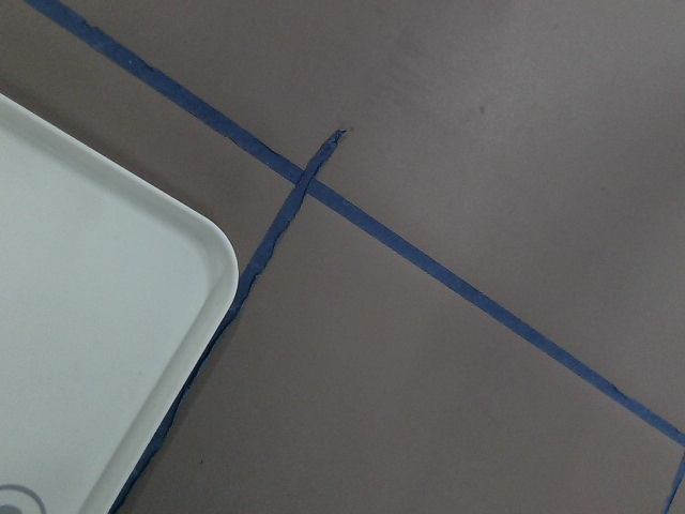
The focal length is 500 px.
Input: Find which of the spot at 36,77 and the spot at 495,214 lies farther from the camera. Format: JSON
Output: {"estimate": "spot at 495,214"}
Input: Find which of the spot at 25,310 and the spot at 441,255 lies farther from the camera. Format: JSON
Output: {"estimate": "spot at 441,255"}
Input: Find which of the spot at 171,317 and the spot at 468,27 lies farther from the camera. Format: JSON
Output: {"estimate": "spot at 468,27"}
